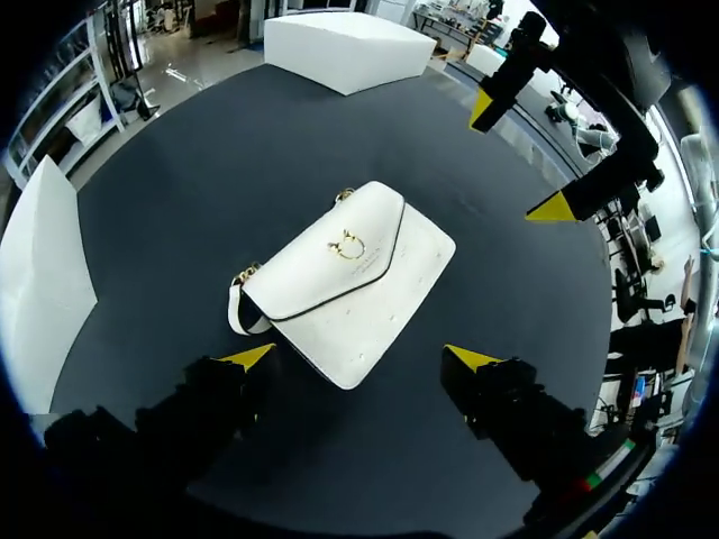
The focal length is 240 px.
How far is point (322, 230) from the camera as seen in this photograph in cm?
23.2

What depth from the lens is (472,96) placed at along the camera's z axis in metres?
0.620

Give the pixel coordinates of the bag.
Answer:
(347, 282)

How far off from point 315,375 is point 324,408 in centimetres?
3.9

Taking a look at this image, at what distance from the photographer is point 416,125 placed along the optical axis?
0.432 m

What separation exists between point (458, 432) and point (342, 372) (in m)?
0.209

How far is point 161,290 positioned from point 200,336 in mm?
83

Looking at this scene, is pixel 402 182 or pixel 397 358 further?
pixel 402 182

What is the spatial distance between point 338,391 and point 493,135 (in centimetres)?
71.6

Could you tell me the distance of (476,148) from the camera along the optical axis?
46.0 cm

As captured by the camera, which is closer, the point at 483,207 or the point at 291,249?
the point at 291,249

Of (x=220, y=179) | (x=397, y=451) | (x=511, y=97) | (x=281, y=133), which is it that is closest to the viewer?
(x=511, y=97)

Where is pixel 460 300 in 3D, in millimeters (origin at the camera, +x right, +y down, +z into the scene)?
(139, 45, 306)

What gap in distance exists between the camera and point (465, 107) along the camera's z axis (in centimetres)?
55.0

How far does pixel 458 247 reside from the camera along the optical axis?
1.106 feet

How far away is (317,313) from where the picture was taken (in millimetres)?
199

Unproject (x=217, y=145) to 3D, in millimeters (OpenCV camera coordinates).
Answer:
(-237, -204, 308)

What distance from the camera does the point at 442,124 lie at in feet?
1.518
